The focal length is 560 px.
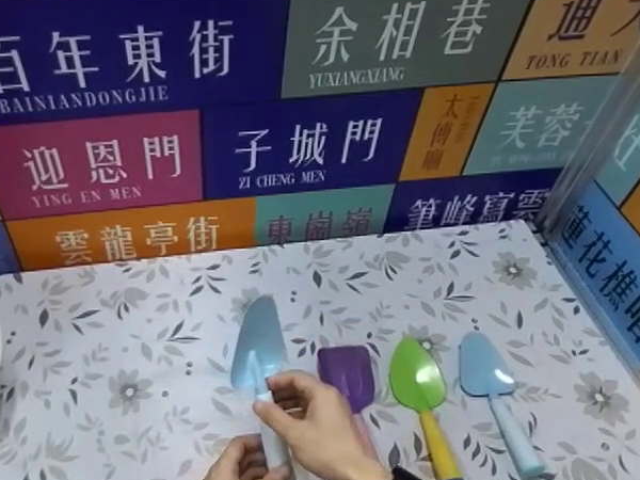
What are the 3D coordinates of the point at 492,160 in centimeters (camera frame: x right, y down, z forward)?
(26.3, -12.3, 95.7)

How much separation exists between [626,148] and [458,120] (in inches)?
9.85

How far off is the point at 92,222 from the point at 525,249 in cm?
70.1

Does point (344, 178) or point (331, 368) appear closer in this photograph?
point (331, 368)

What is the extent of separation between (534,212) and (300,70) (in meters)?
0.538

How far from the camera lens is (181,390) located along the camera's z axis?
726mm

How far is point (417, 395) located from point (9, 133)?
0.638 meters

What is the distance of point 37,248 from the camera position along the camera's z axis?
83.2 centimetres

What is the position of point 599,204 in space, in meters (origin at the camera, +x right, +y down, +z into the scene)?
(0.431, -0.052, 0.989)

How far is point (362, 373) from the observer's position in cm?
76.7

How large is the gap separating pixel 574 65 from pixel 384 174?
28.1cm

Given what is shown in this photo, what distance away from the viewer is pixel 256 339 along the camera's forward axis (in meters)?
0.525

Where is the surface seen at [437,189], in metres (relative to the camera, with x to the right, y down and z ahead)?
(0.187, -0.080, 0.979)

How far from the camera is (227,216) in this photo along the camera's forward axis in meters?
0.890

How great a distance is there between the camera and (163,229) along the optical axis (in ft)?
2.878

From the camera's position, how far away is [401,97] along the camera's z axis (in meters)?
0.825

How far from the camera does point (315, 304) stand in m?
0.855

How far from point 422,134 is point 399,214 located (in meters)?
0.158

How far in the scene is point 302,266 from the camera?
90.7 cm
